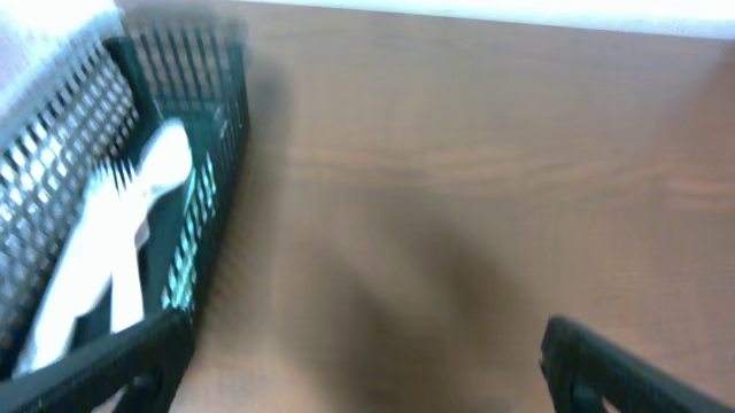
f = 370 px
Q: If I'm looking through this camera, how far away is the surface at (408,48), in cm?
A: about 49 cm
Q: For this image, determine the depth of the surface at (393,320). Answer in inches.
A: about 10 in
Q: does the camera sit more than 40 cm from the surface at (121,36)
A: no
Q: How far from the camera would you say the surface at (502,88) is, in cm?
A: about 45 cm
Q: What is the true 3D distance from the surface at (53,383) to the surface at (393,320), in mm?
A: about 222 mm
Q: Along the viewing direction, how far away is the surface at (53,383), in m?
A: about 0.06 m
